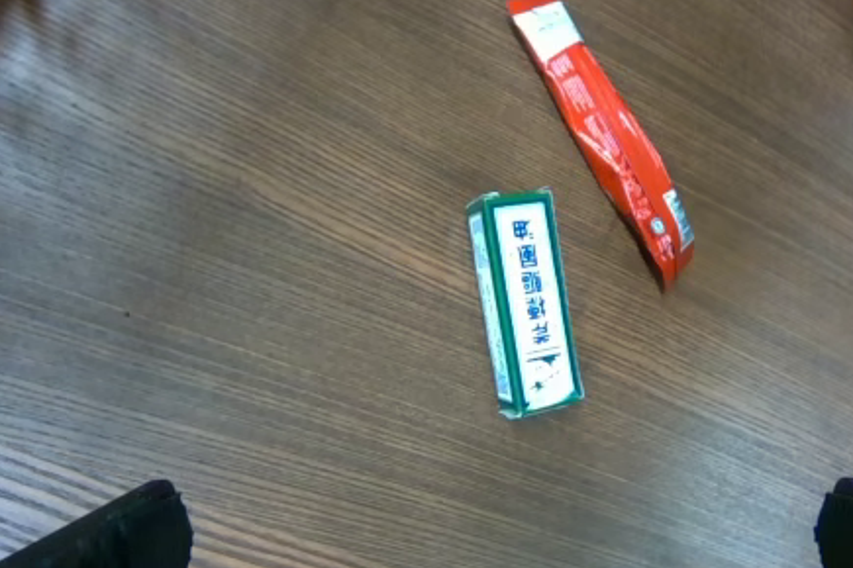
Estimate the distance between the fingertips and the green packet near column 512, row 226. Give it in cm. 19 centimetres
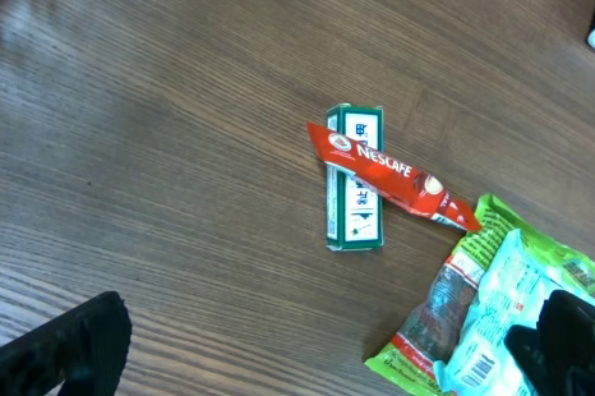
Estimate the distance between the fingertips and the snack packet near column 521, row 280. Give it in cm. 26 centimetres
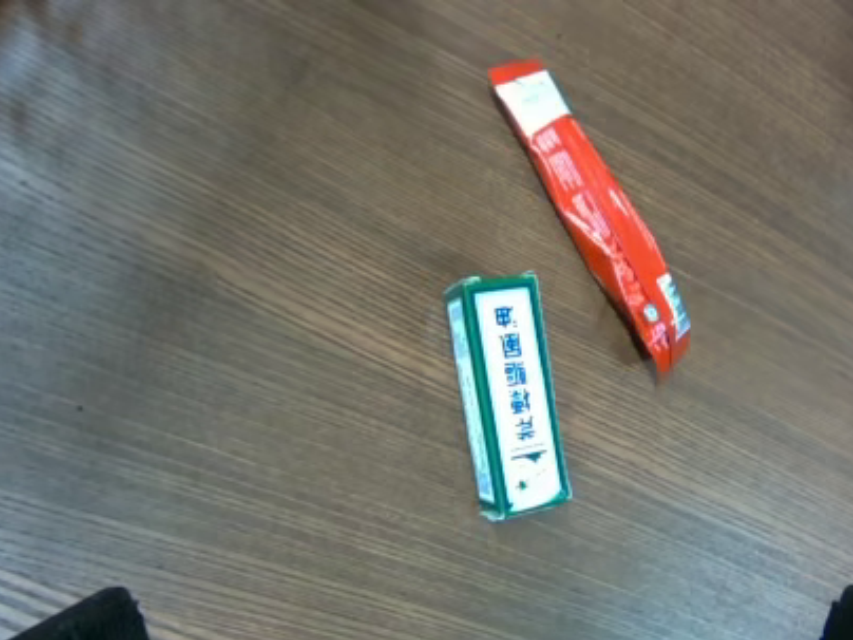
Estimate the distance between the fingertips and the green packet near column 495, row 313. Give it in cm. 19 centimetres
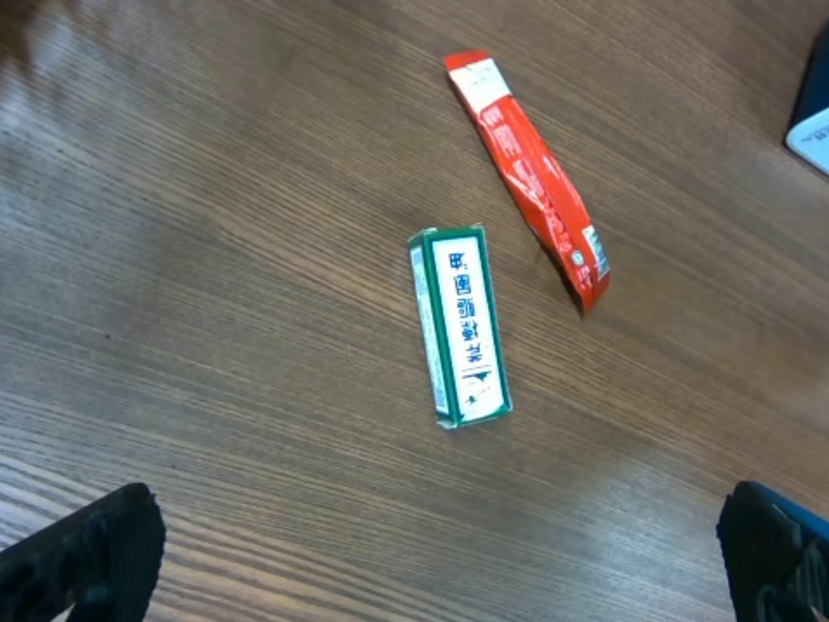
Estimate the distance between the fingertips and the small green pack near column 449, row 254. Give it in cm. 19 centimetres
